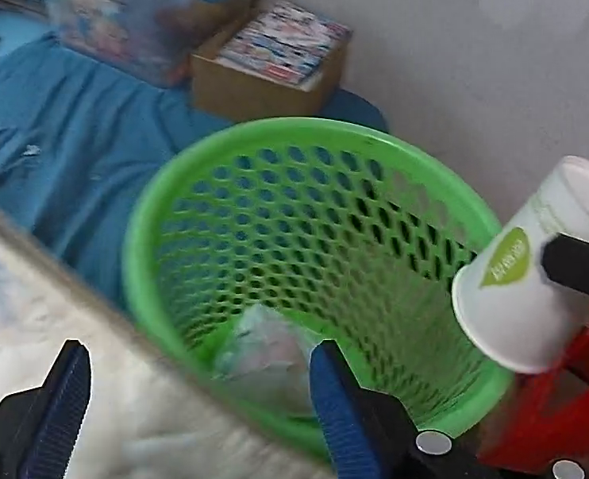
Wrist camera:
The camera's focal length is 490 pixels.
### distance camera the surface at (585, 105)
0.730 m

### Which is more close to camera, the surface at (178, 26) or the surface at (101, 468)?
the surface at (101, 468)

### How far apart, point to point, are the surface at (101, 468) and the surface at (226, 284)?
0.303 m

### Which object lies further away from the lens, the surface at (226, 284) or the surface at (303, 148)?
the surface at (226, 284)

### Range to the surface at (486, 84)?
0.816 m

